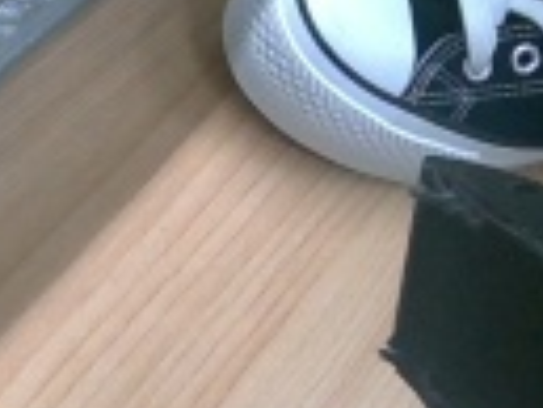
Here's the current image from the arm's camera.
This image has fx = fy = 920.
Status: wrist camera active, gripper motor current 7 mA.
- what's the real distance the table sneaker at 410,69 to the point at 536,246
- 23.0 cm
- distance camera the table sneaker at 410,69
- 31.6 cm
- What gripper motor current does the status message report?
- The reported gripper motor current is 7 mA.
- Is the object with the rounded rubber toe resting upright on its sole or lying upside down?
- It is resting upright on its sole.
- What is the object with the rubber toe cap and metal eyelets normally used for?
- Wearing on the foot.
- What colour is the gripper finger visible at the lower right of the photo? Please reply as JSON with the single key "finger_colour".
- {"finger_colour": "black"}
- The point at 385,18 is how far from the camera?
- 31.4 cm
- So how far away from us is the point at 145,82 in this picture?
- 32.0 cm
